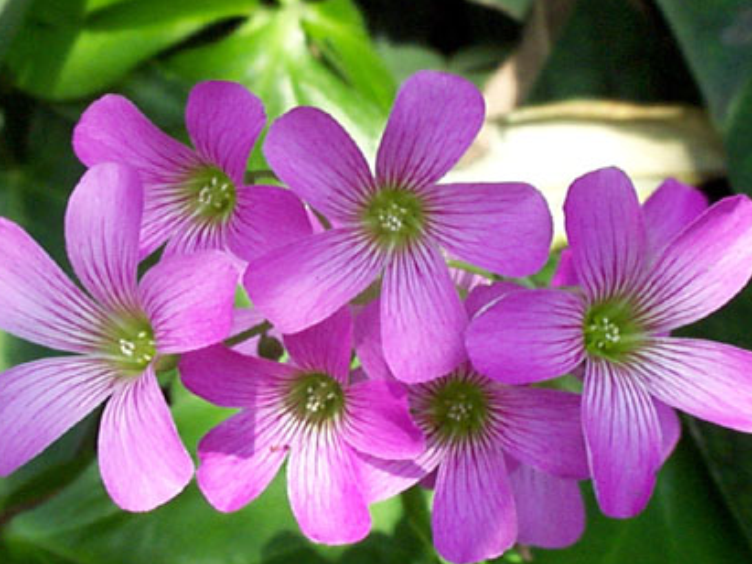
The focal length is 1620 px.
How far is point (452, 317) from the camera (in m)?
0.085
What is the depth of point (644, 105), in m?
0.135
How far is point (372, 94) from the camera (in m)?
0.127
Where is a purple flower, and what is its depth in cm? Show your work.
Position in the image: (94, 341)
Opposite edges: (101, 165), (112, 498)
Apparent size = √((112 − 101)² + (498 − 165)²) = 333 px
Physical size ≈ 1.8 cm
Distance from the camera = focal length × physical size / apparent size = 1620 × 1.8 / 333 = 8.8 cm
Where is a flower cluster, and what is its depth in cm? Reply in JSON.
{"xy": [374, 314], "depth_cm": 8.8}
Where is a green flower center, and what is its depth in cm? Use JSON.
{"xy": [456, 407], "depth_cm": 9.1}
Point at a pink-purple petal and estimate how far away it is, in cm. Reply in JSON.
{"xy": [30, 409], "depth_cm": 8.8}
